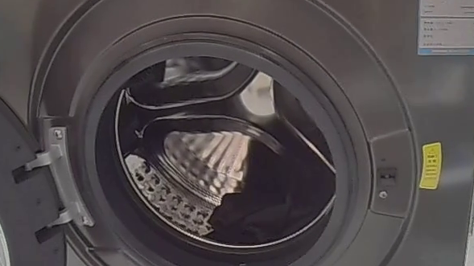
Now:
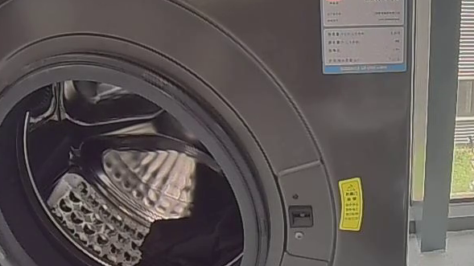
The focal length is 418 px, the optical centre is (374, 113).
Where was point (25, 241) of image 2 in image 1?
[116, 208]
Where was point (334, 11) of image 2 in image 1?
[429, 4]
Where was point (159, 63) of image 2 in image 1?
[277, 43]
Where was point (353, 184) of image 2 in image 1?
[434, 148]
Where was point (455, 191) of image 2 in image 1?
out of view
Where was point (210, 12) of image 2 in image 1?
[327, 1]
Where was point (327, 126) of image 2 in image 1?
[417, 98]
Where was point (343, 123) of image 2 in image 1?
[430, 96]
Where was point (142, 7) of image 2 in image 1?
out of view
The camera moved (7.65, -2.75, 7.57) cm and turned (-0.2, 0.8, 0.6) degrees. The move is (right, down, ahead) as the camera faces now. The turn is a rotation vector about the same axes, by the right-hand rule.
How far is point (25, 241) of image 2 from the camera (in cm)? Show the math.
Same point in image 1: (116, 208)
Lens distortion: too large to triangulate
Estimated depth ≈ 38.1 cm
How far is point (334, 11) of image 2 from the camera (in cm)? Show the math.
Same point in image 1: (429, 4)
Lens distortion: small
Corrected for the turn = (429, 4) rotated by (0.2, -0.8, -0.6) degrees = (422, 2)
Disparity in x = 422 - 334 = 88 px
Pixels from centre = 422 - 374 = 48 px
Depth = (focal length · move right - pixels from centre · move ahead) / disparity = (418 · 7.65 - 48 · 7.57) / 88 = (3197.7 - 363.36) / 88 = 2834.34 / 88 = 32.2 cm
